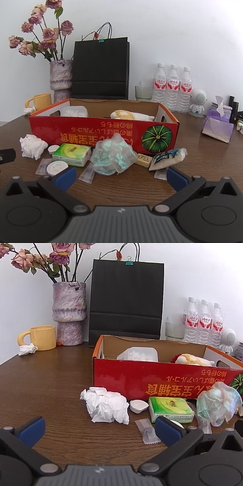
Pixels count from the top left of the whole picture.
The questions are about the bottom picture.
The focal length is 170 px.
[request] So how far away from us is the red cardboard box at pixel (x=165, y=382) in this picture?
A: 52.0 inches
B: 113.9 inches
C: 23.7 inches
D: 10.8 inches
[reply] D: 10.8 inches
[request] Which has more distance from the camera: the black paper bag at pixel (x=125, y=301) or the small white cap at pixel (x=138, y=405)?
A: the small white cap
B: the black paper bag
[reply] B: the black paper bag
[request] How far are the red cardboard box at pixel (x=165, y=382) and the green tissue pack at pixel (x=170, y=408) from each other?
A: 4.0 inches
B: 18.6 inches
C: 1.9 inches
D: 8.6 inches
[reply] C: 1.9 inches
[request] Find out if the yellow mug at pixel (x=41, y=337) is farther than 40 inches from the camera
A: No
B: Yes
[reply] A: No
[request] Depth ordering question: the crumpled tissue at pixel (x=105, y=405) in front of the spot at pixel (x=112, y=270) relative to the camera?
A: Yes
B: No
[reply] A: Yes
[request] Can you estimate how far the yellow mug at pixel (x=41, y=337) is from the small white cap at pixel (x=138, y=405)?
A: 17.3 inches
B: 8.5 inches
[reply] A: 17.3 inches
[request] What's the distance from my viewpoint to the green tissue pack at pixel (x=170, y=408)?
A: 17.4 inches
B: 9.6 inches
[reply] B: 9.6 inches
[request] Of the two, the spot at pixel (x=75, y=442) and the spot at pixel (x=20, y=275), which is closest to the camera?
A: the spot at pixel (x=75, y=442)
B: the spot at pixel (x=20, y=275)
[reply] A: the spot at pixel (x=75, y=442)
